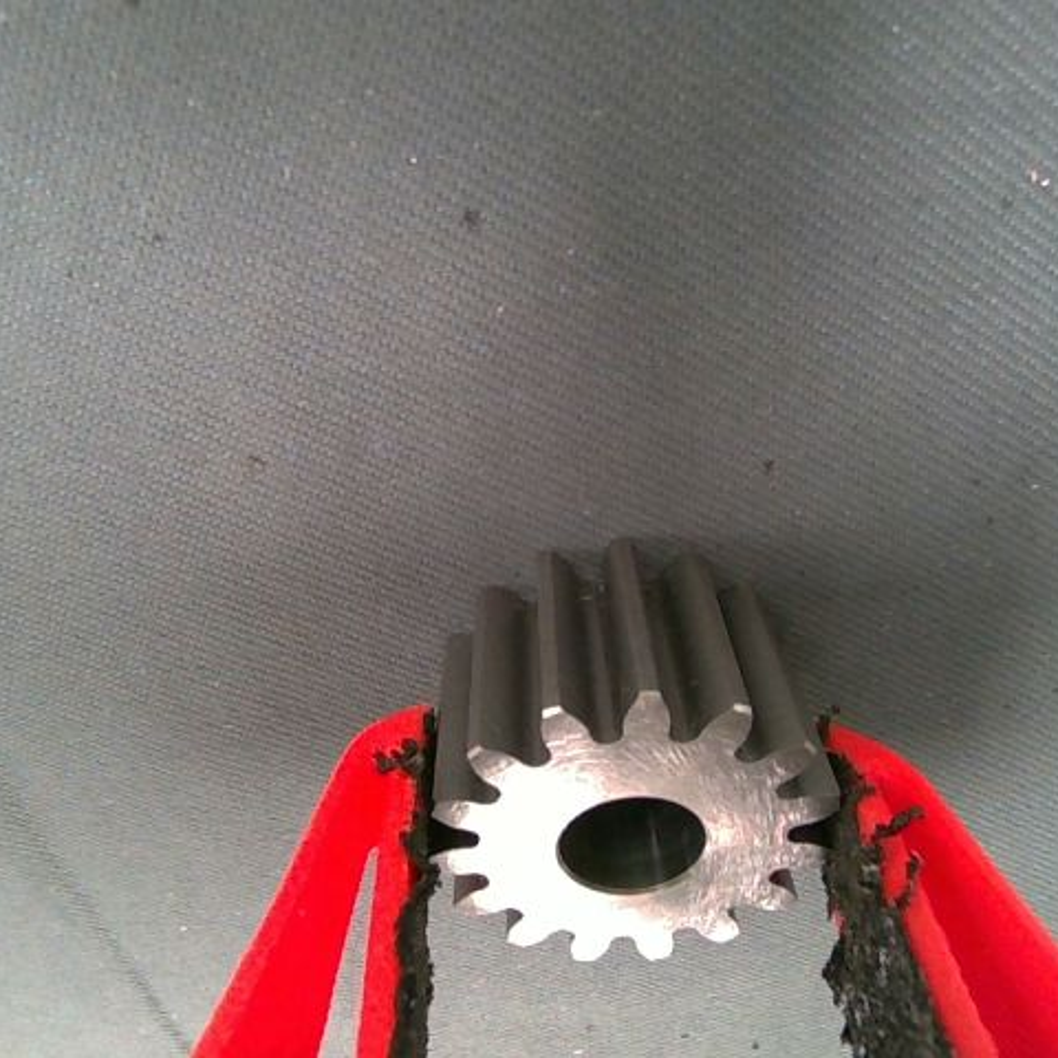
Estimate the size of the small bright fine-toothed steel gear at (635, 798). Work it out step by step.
True size ≈ 4.5 cm
Edge pixels: (628, 543), (640, 950)
Size in the image = √((640 − 628)² + (950 − 543)²) = 407 px
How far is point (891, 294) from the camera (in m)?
0.09
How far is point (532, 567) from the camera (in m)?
0.10
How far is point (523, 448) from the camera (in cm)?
9.3
